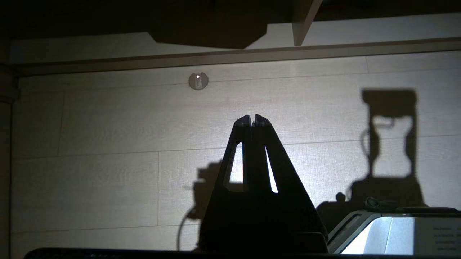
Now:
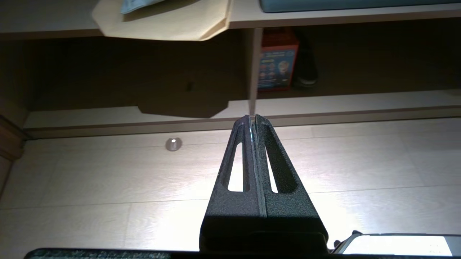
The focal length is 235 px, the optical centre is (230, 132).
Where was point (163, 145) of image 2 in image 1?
[185, 82]
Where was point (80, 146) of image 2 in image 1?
[86, 85]
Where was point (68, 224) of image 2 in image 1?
[94, 174]
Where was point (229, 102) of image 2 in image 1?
[268, 26]
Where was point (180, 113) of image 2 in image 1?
[205, 42]
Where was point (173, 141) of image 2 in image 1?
[198, 77]
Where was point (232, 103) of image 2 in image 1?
[272, 27]
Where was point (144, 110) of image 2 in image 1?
[159, 39]
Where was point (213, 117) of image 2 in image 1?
[247, 48]
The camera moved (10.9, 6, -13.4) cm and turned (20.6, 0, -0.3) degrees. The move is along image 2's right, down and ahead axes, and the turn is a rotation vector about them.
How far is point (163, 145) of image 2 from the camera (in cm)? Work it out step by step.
Same point in image 1: (185, 82)
Lens distortion: small
With the camera's turn undone = (185, 82) rotated by (-20.6, 0, 0.3) degrees = (186, 167)
Disparity in x = 186 − 163 = 23 px
Pixels from centre = 186 − 230 = -44 px
Depth = (focal length × move right − pixels from centre × move ahead) / disparity = (235 × 10.9 − (-44) × (-13.4)) / 23 = (2561.5 − 589.6) / 23 = 1971.9 / 23 = 85.7 cm
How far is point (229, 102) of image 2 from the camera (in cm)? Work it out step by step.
Same point in image 1: (268, 26)
Lens distortion: small
With the camera's turn undone = (268, 26) rotated by (-20.6, 0, 0.3) degrees = (265, 117)
Disparity in x = 265 − 229 = 36 px
Pixels from centre = 265 − 230 = 35 px
Depth = (focal length × move right − pixels from centre × move ahead) / disparity = (235 × 10.9 − 35 × (-13.4)) / 36 = (2561.5 − (-469)) / 36 = 3030.5 / 36 = 84.2 cm
